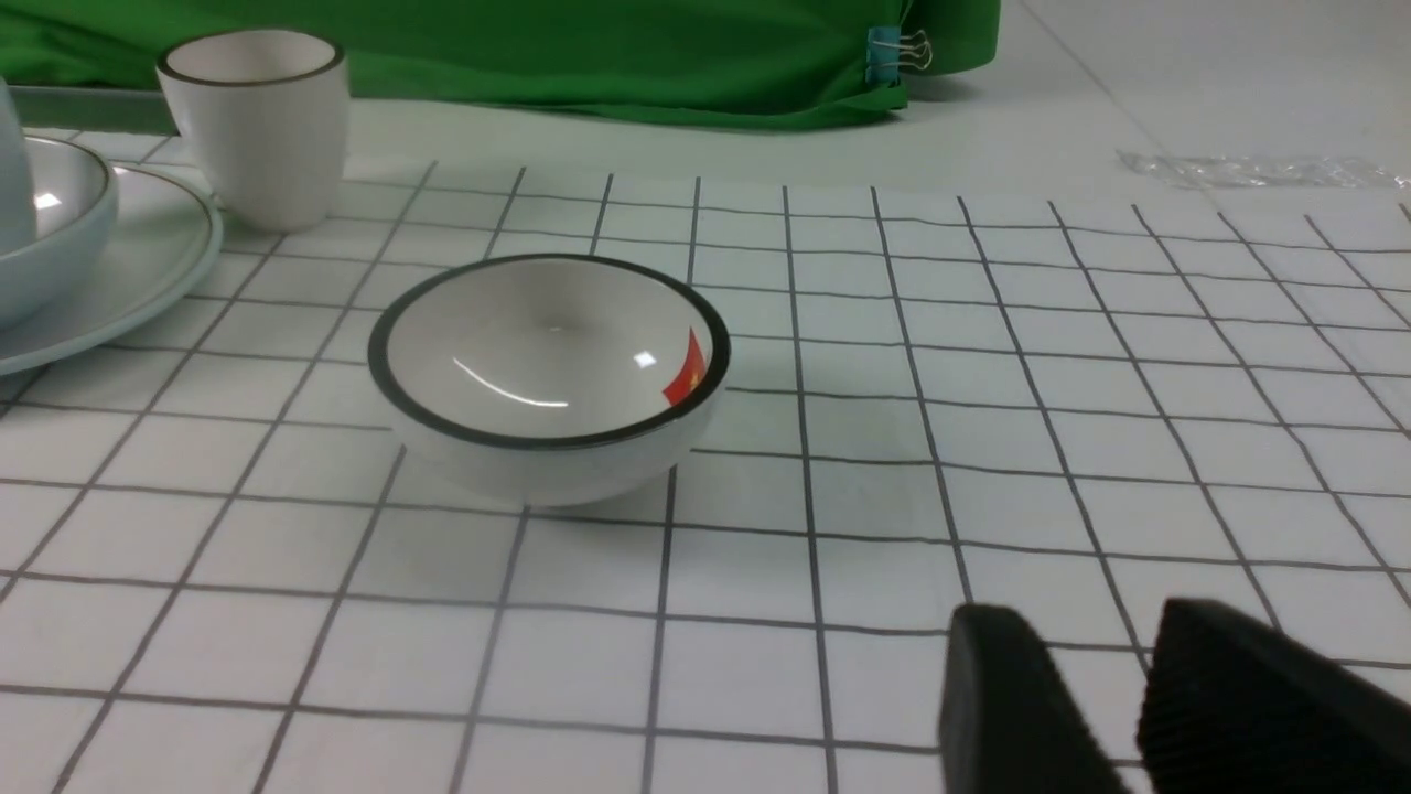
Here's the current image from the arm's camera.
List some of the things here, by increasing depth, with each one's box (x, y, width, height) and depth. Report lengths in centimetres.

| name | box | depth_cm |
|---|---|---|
| white cup | [0, 79, 37, 176] | 35.9 |
| white bowl | [368, 255, 363, 251] | 36.2 |
| white bowl | [0, 137, 118, 194] | 40.6 |
| white cup | [158, 30, 191, 203] | 42.8 |
| white plate | [0, 167, 223, 208] | 43.6 |
| clear plastic strip | [1119, 152, 292, 38] | 61.2 |
| blue binder clip | [865, 26, 66, 60] | 61.2 |

